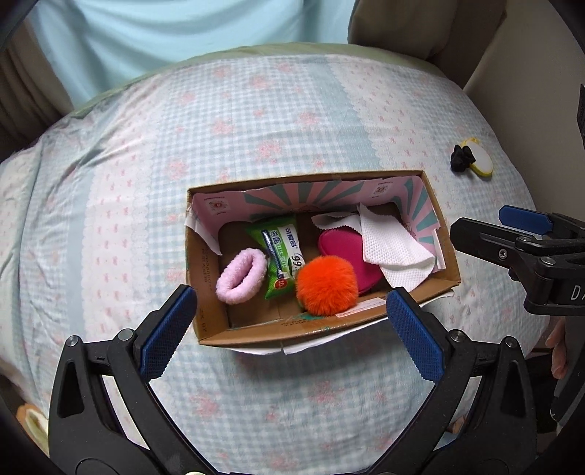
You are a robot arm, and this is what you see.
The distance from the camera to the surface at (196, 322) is 19.3 cm.
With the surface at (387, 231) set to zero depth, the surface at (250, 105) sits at 11.1 cm.
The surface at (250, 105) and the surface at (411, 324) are 47.0 cm apart.
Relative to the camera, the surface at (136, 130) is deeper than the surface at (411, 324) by 31.1 cm.
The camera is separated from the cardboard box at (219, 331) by 23.5 cm.
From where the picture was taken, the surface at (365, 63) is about 50.3 cm away.
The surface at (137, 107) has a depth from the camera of 41.7 cm.
